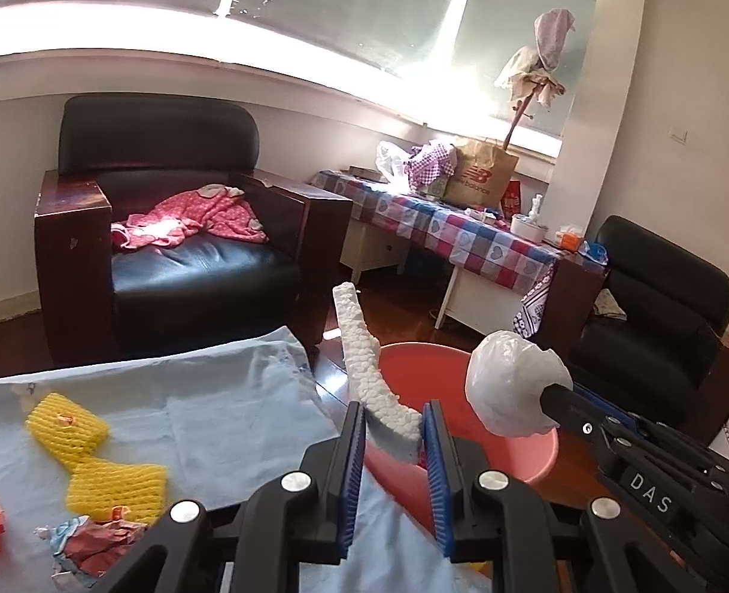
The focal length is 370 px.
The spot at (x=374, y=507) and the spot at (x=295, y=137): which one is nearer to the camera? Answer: the spot at (x=374, y=507)
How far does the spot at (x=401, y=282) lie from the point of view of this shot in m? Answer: 2.1 m
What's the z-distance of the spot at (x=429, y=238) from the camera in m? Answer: 1.6 m
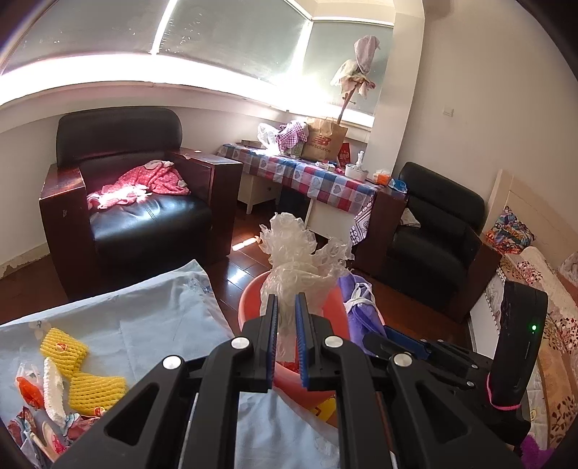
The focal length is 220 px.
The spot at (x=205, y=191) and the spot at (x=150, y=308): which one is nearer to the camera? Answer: the spot at (x=150, y=308)
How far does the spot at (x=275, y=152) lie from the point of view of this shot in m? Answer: 1.7 m
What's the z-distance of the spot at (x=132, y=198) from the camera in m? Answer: 0.8 m
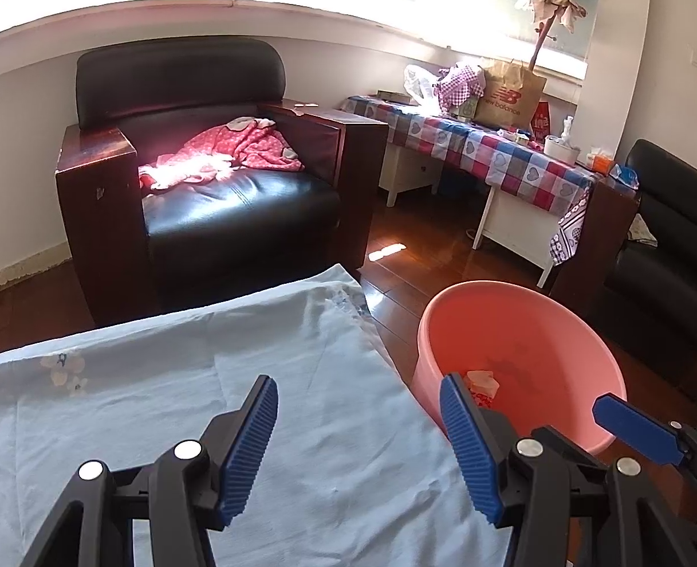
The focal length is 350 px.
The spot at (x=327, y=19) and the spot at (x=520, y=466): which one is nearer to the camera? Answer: the spot at (x=520, y=466)
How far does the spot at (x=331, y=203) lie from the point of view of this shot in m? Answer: 1.0 m
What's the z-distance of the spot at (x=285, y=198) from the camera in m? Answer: 0.9 m
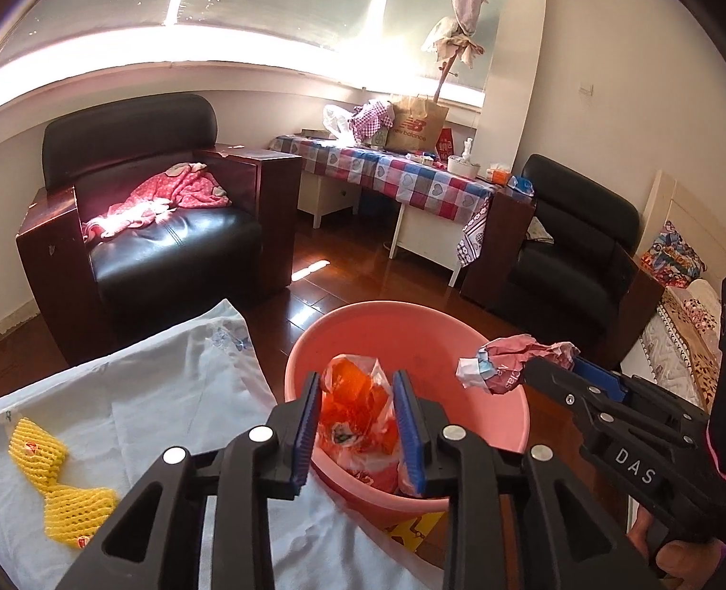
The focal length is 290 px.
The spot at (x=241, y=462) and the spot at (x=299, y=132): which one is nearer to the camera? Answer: the spot at (x=241, y=462)
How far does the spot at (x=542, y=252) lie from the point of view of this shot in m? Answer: 1.1 m
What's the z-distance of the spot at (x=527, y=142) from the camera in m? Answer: 1.4 m
